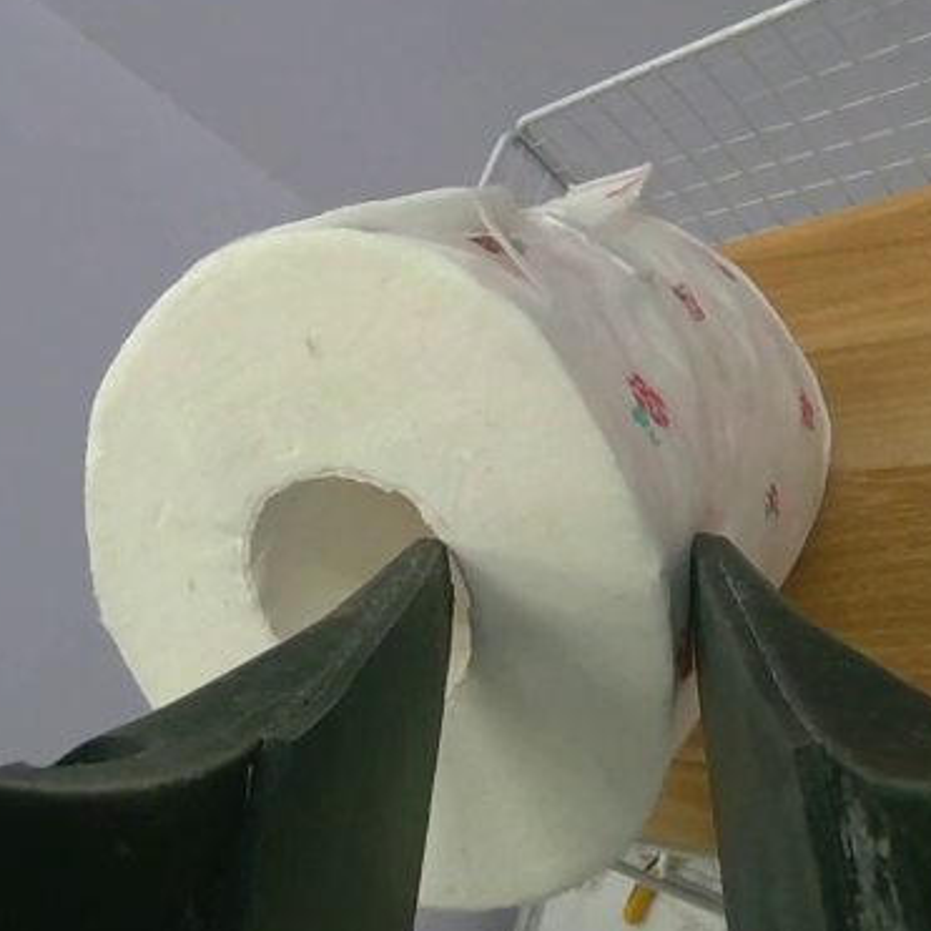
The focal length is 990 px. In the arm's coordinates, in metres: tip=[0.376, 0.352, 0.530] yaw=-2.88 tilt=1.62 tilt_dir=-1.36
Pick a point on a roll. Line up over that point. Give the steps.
Roll: pixel (555, 390)
Going straight down, the gripper lands at: (568, 562)
Offset right in the image ≈ 0.019 m
Offset up in the image ≈ 0.005 m
Image right, in the arm's axes = (cos(yaw), sin(yaw)) = (cos(-2.88), sin(-2.88)) = (-0.966, -0.259)
Image up, in the arm's axes = (-sin(yaw), cos(yaw)) = (0.259, -0.966)
Move = offset right × image right + offset up × image up = 0.019 × (-0.966, -0.259) + 0.005 × (0.259, -0.966) = (-0.017, -0.010) m
Goal = tip + move = (0.376, 0.352) + (-0.017, -0.010) = (0.359, 0.342) m
Length of the move = √((-0.017)² + (-0.010)²) = 0.01972 m
Lined up to begin with (within 0.02 m)? 0.01972 < 0.02, so yes
